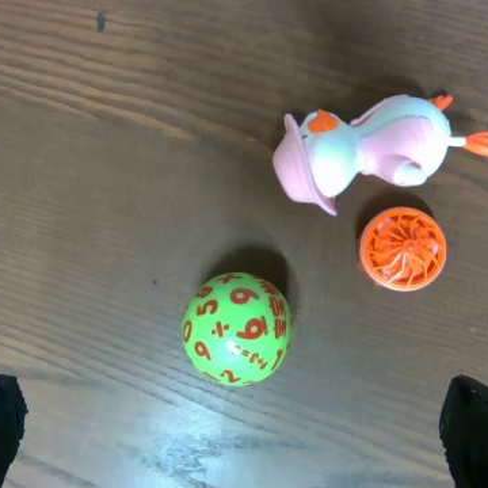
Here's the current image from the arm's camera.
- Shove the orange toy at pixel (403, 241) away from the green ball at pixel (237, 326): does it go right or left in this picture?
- right
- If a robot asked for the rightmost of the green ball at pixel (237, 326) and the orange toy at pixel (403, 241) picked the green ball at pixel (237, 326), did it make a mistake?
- yes
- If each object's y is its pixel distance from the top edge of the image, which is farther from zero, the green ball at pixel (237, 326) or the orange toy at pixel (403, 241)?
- the green ball
